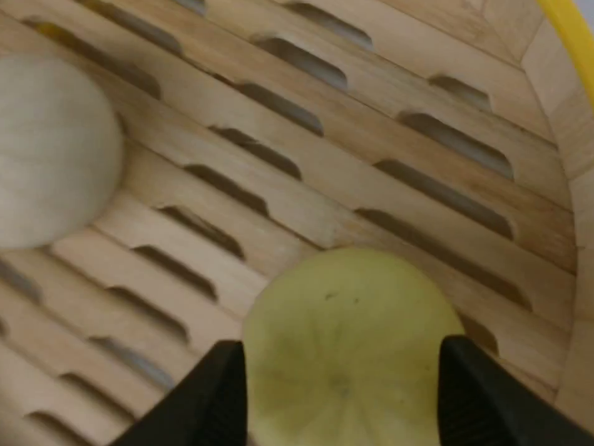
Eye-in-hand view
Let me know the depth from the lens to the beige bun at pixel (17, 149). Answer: It's about 0.152m away.
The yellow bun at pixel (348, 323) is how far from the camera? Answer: 0.125m from the camera.
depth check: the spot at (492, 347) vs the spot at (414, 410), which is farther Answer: The spot at (492, 347) is the more distant one.
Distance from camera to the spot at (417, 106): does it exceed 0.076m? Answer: yep
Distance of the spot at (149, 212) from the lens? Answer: Approximately 0.175m.
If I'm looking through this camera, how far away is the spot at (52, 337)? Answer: Looks like 0.174m.
